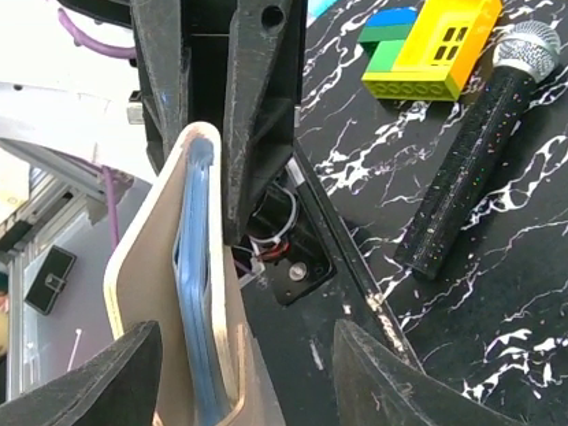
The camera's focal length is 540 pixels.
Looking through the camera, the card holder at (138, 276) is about 5.9 in away.
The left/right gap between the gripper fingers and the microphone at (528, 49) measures 8.8 in to the right.
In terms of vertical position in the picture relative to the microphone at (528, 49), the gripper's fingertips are further down.
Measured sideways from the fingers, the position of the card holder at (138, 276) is 1.2 in to the left.
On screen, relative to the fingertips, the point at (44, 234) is higher.
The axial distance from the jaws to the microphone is 12.8 in.
